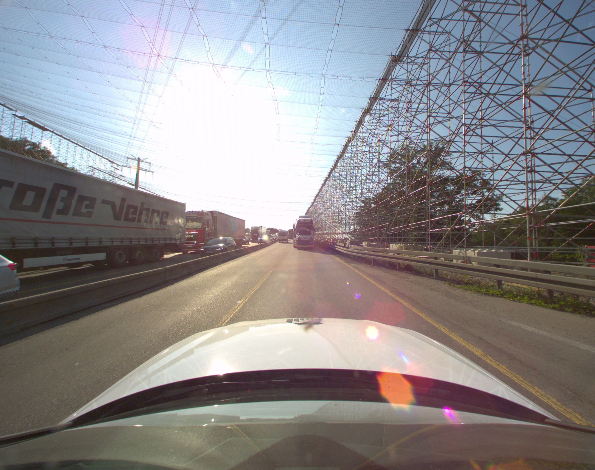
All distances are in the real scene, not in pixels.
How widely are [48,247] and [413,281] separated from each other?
12.3 metres

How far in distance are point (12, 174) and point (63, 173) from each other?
5.06 feet

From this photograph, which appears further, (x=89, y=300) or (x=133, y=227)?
(x=133, y=227)

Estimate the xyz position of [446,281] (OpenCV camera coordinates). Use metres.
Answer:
(4.65, 1.51, 7.13)

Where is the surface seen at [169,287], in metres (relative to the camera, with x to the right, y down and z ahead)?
(-3.99, 1.61, 6.70)

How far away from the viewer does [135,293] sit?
6.02m

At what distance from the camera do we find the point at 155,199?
519 inches

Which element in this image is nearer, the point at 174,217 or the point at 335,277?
the point at 335,277

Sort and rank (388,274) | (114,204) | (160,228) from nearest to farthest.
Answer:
(388,274) < (114,204) < (160,228)

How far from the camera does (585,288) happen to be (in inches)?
163

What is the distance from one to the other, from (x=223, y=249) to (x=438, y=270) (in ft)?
43.7

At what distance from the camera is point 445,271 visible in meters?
8.50

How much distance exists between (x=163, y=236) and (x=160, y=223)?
856 millimetres

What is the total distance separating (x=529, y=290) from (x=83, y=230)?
14.5m

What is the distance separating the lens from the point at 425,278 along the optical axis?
7.64 meters

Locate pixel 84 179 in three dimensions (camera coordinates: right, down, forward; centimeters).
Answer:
(-863, -212, 885)

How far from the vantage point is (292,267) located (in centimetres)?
1078

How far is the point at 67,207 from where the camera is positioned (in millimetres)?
8214

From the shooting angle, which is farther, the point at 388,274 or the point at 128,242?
the point at 128,242

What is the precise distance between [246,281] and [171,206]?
10.5 meters

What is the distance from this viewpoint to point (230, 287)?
6.51 meters

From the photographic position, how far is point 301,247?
23.7 metres

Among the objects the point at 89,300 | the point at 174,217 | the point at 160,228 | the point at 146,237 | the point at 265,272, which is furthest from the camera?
the point at 174,217
